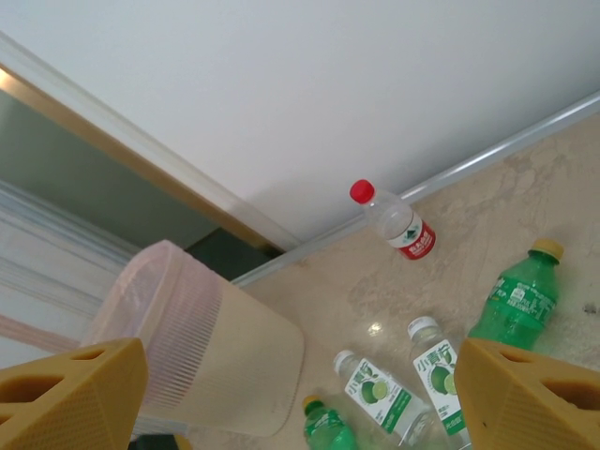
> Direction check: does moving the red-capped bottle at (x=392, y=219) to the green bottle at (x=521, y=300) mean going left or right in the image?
Right.
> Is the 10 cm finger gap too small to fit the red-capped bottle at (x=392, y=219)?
No.
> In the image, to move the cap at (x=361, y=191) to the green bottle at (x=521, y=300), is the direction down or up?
Down.
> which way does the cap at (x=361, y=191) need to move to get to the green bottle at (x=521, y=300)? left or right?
Right.
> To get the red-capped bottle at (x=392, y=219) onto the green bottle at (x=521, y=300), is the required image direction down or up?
Down.
